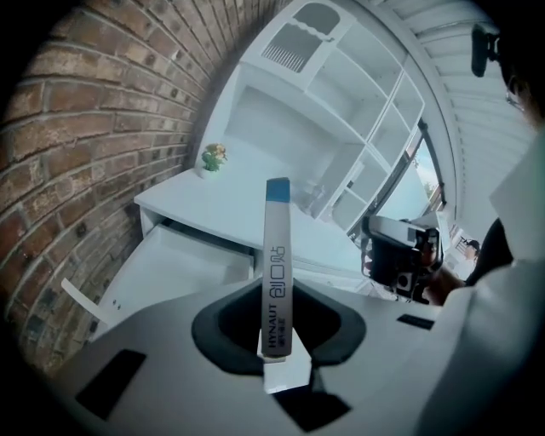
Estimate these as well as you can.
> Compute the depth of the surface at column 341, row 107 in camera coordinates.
617 millimeters
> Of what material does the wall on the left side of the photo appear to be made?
The wall on the left appears to be made of brick.
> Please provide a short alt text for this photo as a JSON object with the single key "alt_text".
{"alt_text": "Wide-angle view of a gripper holding a narrow box with a blue end in front of a white desk with shelves and an open drawer."}
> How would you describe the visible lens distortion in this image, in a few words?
Strong fisheye curvature, dark corners
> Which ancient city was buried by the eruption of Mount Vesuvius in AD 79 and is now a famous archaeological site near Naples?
The city was Pompeii.
